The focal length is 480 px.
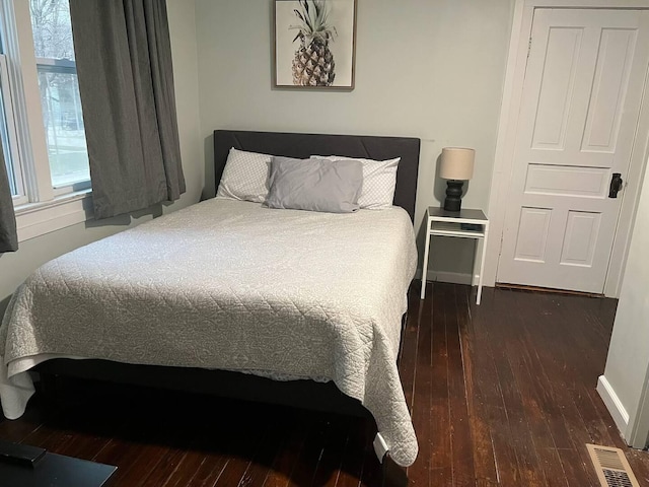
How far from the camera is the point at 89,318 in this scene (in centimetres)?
186

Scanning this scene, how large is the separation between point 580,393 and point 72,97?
10.0ft

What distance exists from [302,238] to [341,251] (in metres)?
0.29

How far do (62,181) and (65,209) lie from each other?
0.65 feet

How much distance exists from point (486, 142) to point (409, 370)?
1.85 m

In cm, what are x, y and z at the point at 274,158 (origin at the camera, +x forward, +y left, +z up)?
(347, 36, 61)

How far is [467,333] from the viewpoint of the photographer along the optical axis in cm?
295

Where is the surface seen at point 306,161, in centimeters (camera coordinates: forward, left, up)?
(335, 12, 57)

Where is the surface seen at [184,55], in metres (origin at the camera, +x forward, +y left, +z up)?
(3.55, 1.03, 1.39)

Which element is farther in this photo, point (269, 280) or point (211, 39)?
point (211, 39)

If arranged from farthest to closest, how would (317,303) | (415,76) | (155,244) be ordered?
(415,76), (155,244), (317,303)

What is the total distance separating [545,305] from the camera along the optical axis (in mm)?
3412

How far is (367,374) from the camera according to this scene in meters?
1.70

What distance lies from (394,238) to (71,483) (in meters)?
1.84

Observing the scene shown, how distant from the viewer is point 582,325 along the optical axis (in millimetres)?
3119

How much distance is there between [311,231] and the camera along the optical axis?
2617 millimetres

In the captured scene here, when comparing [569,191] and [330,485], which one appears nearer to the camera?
[330,485]

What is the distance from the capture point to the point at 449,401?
225cm

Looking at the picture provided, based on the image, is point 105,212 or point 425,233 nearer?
point 105,212

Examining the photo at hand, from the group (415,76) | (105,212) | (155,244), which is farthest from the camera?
(415,76)

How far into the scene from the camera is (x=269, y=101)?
3.73 metres

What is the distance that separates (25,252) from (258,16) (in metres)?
2.33

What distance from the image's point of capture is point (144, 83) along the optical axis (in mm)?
2959
